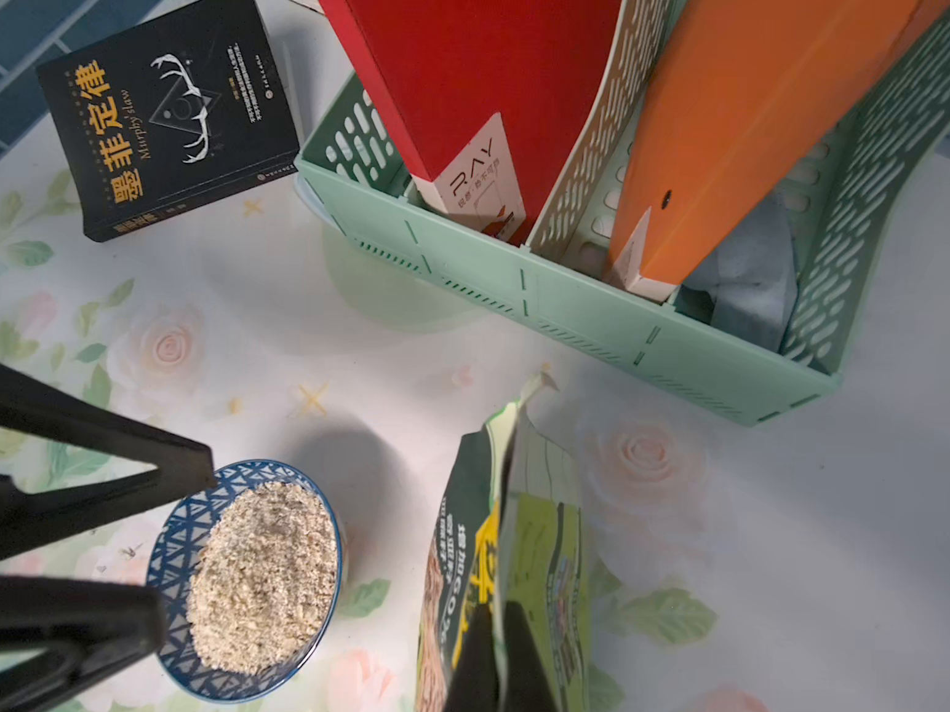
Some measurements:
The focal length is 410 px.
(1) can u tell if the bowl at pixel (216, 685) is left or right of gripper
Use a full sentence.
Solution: Compared with the jaws, the bowl at pixel (216, 685) is off to the left.
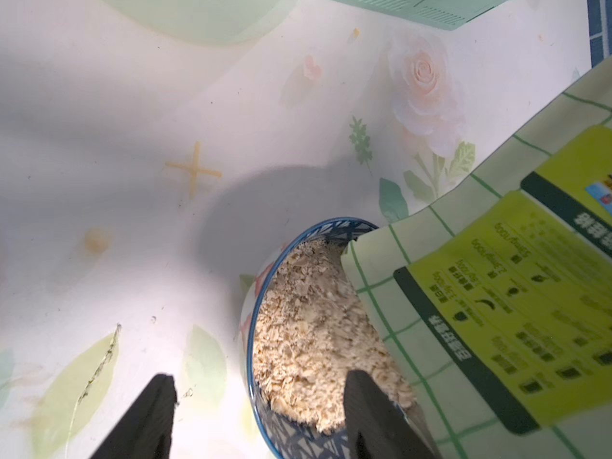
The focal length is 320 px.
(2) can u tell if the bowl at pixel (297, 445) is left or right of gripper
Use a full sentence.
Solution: Compared with the jaws, the bowl at pixel (297, 445) is off to the right.
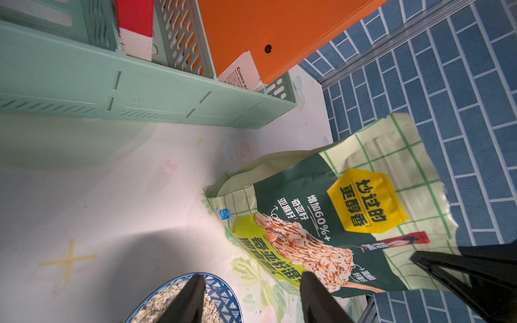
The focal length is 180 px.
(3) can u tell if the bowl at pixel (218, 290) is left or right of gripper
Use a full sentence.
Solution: Compared with the jaws, the bowl at pixel (218, 290) is off to the left.
